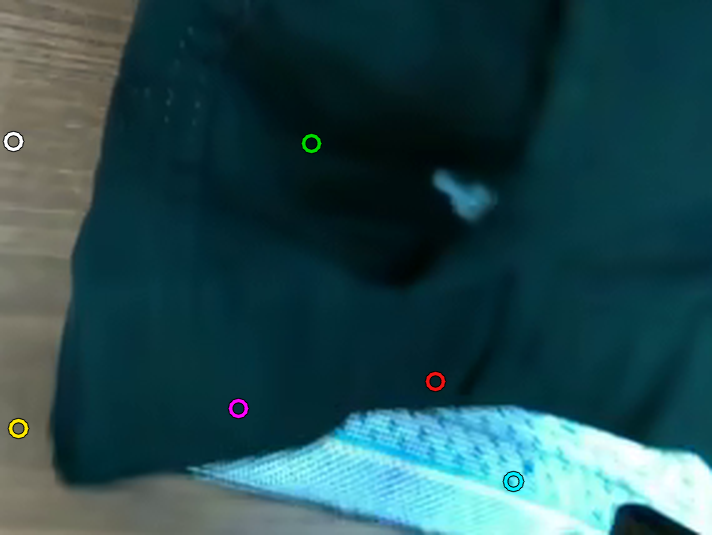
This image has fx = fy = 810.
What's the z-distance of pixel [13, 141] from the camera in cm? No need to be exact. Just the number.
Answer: 17
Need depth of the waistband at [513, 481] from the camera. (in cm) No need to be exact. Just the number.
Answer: 25
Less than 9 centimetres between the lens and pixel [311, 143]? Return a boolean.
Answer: False
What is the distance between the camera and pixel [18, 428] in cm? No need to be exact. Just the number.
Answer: 18
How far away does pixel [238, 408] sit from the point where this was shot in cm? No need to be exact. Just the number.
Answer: 18
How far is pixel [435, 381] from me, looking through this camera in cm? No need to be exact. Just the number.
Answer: 23
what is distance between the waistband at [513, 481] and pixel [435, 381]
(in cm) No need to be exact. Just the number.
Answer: 5
